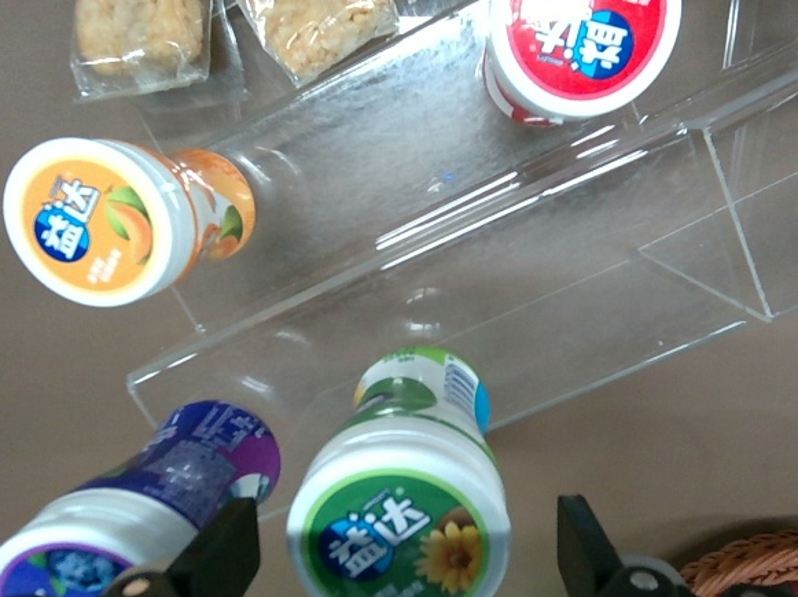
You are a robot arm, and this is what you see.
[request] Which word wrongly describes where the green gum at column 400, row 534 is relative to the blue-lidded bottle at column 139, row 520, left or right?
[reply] Left
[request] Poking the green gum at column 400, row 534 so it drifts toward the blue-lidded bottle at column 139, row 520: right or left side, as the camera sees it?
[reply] Right
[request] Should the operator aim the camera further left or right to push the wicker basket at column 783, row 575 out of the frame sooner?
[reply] Left
